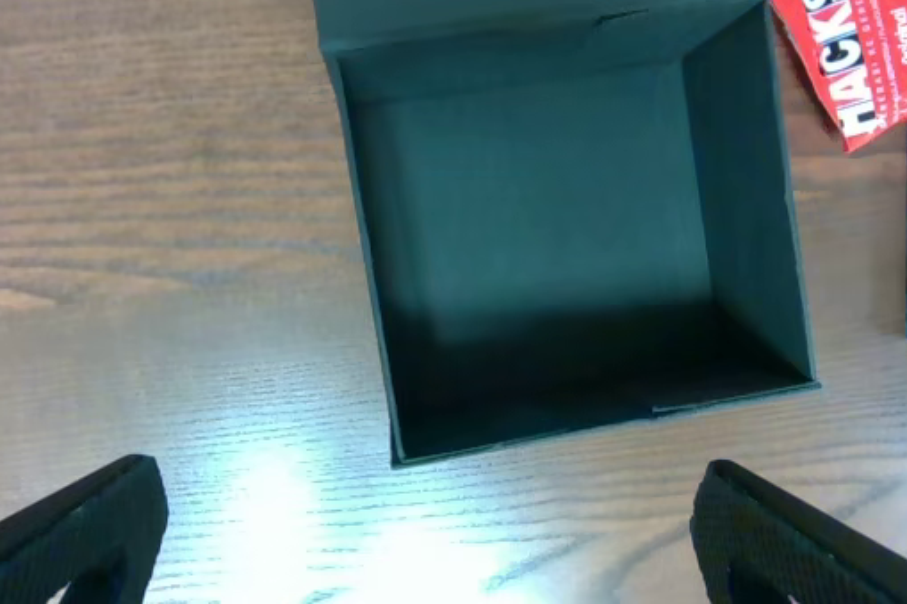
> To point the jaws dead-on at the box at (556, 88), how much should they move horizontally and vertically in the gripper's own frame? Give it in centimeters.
right: 7.5 centimeters and up: 2.7 centimeters
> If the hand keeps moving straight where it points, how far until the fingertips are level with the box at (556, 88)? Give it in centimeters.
27.3 centimeters
